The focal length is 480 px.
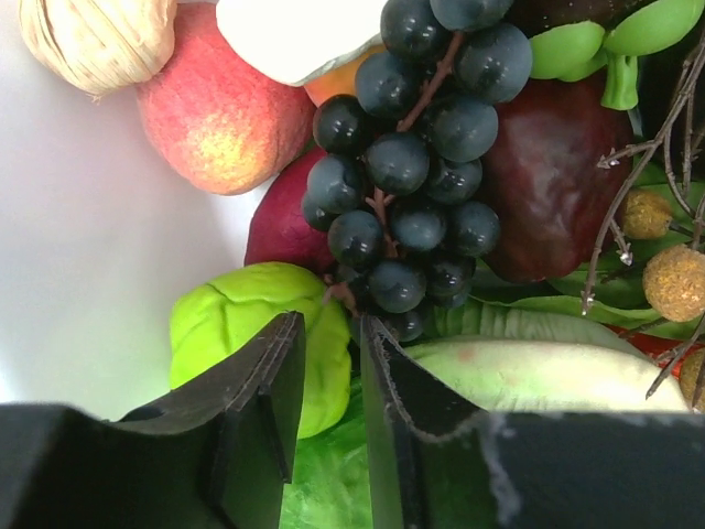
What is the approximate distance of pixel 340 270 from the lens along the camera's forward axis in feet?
0.532

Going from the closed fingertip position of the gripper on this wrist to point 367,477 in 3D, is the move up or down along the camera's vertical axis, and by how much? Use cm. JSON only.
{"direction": "down", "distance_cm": 5.6}

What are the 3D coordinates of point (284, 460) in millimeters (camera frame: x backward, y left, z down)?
(-106, 15, 44)

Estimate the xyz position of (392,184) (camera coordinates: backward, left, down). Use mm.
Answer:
(-133, -11, -22)

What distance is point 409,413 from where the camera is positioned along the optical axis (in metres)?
0.073

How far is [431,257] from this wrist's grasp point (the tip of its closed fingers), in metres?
0.038

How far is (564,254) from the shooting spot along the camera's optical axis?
6.24 inches

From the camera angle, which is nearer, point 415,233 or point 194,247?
point 415,233

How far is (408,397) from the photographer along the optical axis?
0.081 meters

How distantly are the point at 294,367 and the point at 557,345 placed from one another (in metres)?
0.097

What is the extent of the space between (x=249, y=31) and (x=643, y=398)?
6.74 inches

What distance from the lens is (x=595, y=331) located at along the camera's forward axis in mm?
177

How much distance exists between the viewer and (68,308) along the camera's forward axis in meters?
0.148

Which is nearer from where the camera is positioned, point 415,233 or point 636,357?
point 415,233

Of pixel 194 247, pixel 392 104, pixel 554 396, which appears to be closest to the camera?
pixel 392 104

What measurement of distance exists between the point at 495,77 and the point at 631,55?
36 millimetres

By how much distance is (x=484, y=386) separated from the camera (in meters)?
0.167

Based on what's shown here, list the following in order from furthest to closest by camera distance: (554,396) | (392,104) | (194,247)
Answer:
(194,247) > (554,396) > (392,104)

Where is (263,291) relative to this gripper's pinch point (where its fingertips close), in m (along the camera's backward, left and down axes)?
(-0.003, 0.021, -0.010)

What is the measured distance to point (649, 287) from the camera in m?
0.147

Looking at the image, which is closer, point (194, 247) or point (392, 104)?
point (392, 104)

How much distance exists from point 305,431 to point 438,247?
73 mm

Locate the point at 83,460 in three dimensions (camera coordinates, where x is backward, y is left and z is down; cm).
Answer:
(-3.4, 1.9, 1.4)

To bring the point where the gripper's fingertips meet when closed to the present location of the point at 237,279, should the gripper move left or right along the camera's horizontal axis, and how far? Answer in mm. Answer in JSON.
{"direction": "left", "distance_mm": 31}

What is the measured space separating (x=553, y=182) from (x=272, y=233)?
10.5cm

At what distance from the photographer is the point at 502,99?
11.8 centimetres
